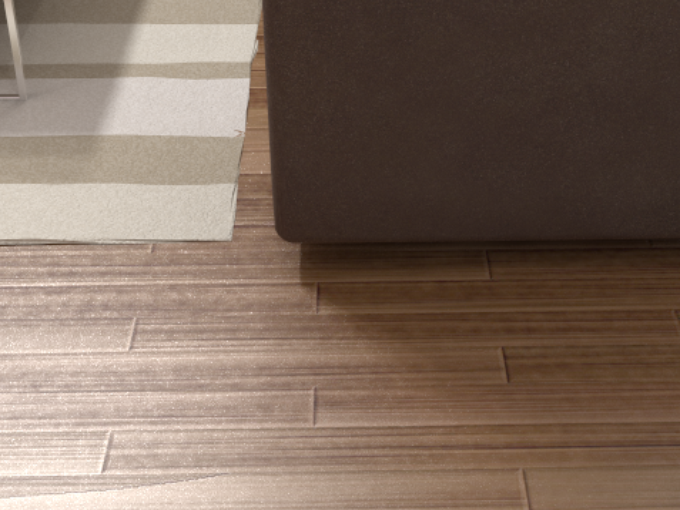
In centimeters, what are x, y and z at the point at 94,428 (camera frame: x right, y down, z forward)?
(-35, 24, 183)

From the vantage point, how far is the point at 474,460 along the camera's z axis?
69.4 inches

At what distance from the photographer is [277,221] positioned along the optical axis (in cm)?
207

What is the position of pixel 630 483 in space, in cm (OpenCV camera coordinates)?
(39, 31, 172)

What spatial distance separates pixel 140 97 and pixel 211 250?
587 mm

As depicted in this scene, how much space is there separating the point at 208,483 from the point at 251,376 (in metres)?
0.22

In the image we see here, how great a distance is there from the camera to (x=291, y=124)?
1.95m

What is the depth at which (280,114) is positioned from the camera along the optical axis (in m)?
1.94

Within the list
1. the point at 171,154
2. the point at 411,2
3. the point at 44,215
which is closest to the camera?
the point at 411,2

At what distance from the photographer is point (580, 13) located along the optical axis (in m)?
1.83

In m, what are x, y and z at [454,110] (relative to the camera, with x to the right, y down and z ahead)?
(0.18, -0.22, 1.93)

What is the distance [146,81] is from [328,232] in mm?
801

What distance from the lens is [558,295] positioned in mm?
2063

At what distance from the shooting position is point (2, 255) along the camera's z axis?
7.15 ft

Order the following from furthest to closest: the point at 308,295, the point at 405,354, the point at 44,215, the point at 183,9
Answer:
the point at 183,9, the point at 44,215, the point at 308,295, the point at 405,354

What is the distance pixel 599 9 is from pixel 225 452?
83 cm

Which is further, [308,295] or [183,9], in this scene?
[183,9]

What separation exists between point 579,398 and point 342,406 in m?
0.35

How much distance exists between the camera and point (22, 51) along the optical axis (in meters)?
2.80

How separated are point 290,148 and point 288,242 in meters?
0.27

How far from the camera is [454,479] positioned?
68.4 inches

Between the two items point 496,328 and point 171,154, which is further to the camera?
point 171,154

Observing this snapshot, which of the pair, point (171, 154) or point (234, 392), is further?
point (171, 154)
